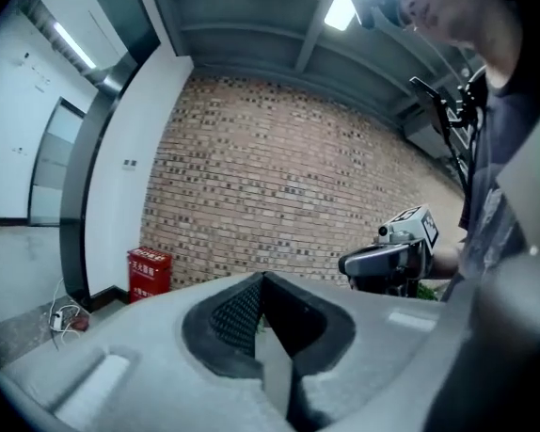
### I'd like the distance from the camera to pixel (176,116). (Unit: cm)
I'd say 112.2 centimetres.

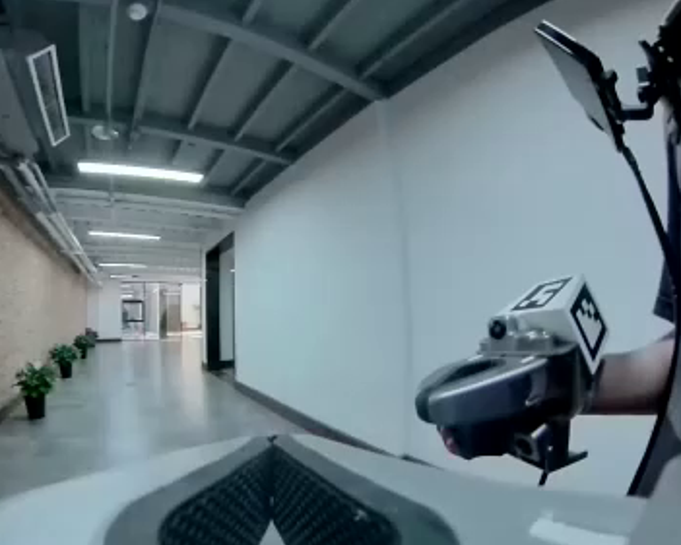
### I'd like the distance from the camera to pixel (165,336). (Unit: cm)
I'd say 434.6 centimetres.

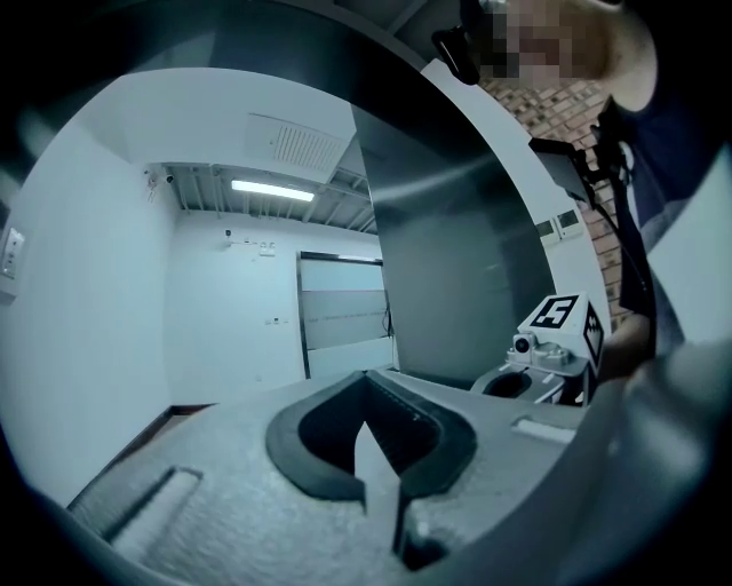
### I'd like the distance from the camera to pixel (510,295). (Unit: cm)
I'd say 26.4 centimetres.

